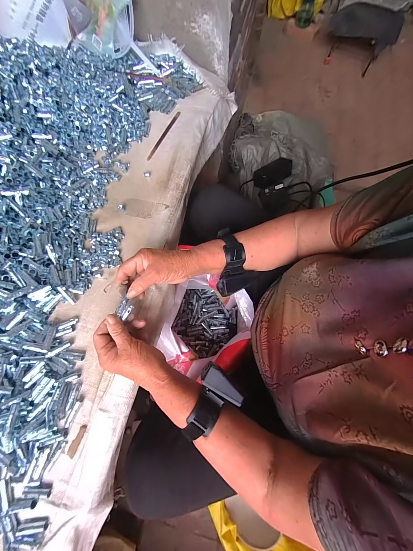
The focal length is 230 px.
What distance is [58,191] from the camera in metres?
0.473

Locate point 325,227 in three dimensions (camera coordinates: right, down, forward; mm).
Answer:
(170, -69, 325)

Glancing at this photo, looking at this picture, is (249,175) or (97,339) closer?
(97,339)

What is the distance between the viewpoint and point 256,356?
1.386 ft

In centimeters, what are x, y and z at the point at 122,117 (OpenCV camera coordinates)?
(-19.7, -37.1, 53.4)

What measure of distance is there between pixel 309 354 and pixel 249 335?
19.5cm

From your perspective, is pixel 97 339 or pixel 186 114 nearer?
pixel 97 339

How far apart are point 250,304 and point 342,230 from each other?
24.8cm

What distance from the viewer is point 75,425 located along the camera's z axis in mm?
349

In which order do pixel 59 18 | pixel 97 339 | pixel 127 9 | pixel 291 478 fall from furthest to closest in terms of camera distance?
1. pixel 59 18
2. pixel 127 9
3. pixel 97 339
4. pixel 291 478

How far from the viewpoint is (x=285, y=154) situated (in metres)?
0.770

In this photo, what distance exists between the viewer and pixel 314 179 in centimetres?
76.1

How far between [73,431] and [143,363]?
0.553 feet

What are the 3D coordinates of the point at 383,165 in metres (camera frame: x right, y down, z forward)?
(1.155, -0.716, 1.480)

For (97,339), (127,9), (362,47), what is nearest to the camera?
(97,339)

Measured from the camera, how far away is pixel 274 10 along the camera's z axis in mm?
1687

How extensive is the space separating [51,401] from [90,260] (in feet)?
0.775

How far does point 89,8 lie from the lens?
50.6 centimetres

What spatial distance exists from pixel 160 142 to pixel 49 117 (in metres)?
0.250

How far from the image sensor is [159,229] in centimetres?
45.4

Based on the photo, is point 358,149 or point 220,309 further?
point 358,149

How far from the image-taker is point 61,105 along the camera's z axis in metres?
0.508

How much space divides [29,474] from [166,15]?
0.910m
